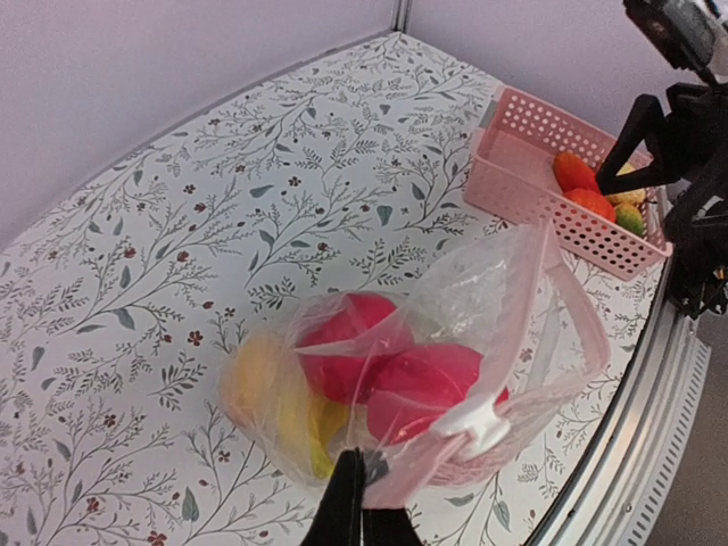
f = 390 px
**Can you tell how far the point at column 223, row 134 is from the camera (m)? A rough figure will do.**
Approximately 0.54 m.

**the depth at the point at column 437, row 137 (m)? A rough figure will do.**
Approximately 0.56 m.

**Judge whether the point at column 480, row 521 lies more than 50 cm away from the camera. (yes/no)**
No.

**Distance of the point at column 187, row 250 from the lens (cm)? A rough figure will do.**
Approximately 42 cm.

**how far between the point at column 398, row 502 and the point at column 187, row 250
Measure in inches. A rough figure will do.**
Approximately 16 in.

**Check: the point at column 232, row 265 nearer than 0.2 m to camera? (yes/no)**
No.

